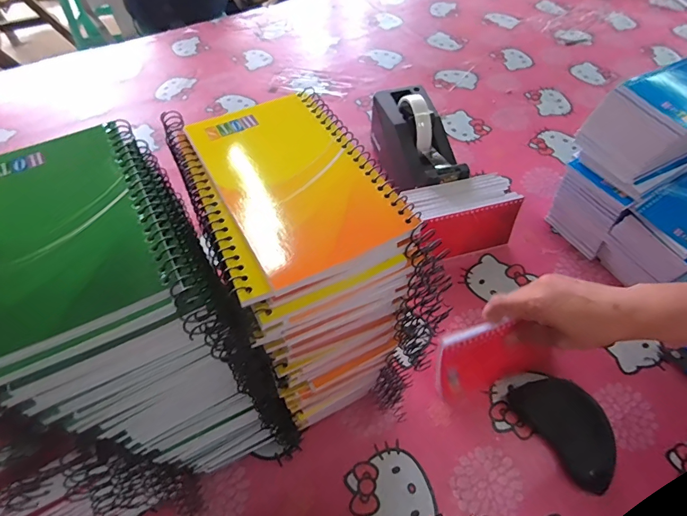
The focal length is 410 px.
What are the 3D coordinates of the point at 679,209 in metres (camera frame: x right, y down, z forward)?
(0.372, -0.053, 0.454)

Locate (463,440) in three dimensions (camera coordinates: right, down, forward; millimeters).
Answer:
(118, 181, 406)

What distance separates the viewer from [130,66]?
0.829m

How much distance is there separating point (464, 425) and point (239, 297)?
0.322 meters

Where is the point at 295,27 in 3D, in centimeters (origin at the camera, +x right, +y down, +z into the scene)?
(-10.8, -51.7, 92.2)

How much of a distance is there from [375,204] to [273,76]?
0.692 m

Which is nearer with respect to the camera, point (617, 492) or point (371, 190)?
point (371, 190)

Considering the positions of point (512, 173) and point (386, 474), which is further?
point (512, 173)

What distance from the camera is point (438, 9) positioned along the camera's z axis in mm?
960

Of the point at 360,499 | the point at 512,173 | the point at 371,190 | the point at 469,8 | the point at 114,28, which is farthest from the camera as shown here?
the point at 114,28

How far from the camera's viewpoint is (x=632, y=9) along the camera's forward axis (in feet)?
3.156

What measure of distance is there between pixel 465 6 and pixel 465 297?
80.3cm

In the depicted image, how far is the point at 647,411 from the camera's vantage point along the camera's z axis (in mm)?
420

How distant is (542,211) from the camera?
1.892 ft

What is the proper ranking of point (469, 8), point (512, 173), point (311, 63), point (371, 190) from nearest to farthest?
point (371, 190), point (512, 173), point (311, 63), point (469, 8)

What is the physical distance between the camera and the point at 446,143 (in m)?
0.542

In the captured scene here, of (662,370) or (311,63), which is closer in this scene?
(662,370)

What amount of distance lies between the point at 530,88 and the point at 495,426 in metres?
0.628

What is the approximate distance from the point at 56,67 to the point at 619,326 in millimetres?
1056

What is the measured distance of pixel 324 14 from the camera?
3.143 ft

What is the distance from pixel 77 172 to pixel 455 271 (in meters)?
0.419

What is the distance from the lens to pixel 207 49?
0.868m

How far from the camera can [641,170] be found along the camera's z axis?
432mm
